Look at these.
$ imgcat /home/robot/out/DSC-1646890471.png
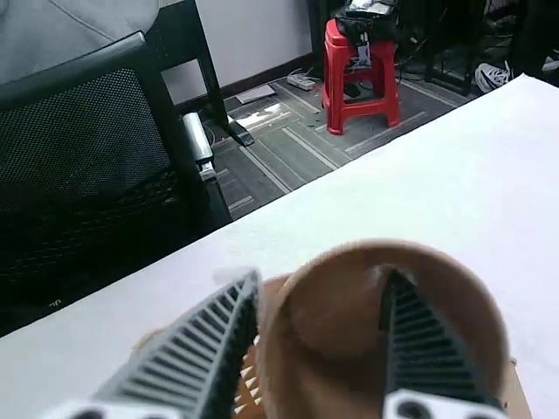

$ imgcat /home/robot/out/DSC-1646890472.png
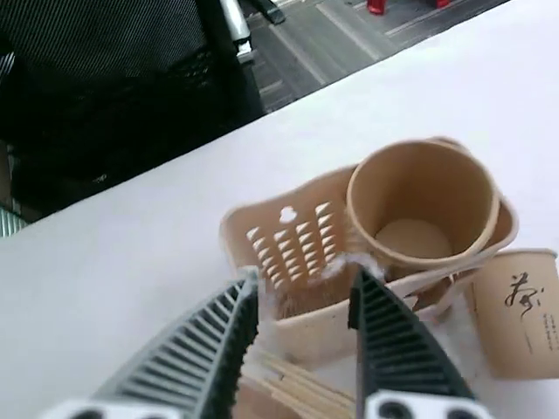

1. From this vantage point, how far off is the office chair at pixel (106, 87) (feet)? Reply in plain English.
The z-distance from the camera to the office chair at pixel (106, 87) is 2.0 ft.
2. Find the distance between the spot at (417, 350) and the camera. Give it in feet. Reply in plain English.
The distance from the camera to the spot at (417, 350) comes out to 0.3 ft.
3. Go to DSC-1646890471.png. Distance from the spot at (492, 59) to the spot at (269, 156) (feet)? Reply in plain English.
The distance from the spot at (269, 156) to the spot at (492, 59) is 3.5 ft.
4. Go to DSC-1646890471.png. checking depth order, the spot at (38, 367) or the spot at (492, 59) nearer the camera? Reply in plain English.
For the spot at (38, 367) versus the spot at (492, 59), closer to the camera is the spot at (38, 367).
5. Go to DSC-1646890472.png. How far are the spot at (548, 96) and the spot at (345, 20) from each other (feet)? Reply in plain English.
The distance from the spot at (548, 96) to the spot at (345, 20) is 4.1 ft.
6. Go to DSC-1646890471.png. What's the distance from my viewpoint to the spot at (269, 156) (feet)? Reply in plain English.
The distance from the camera to the spot at (269, 156) comes out to 5.2 ft.
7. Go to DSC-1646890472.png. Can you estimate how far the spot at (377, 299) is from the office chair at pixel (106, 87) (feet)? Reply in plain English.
The segment joining the office chair at pixel (106, 87) and the spot at (377, 299) has a length of 2.0 ft.
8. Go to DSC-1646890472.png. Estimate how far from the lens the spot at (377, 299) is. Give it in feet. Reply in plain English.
Along the camera's viewing axis, the spot at (377, 299) is 0.4 ft out.
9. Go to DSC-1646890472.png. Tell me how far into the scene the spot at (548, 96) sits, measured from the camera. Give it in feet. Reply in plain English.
Seen from the camera, the spot at (548, 96) lies at a depth of 1.3 ft.
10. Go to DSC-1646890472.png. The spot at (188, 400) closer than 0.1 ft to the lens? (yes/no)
no
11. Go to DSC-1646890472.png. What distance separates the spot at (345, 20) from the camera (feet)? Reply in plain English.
The scene depth at the spot at (345, 20) is 4.9 ft.
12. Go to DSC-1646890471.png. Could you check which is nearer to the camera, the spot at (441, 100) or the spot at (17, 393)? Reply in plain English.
Looking at the spot at (441, 100) and the spot at (17, 393), the camera sits closer to the spot at (17, 393).
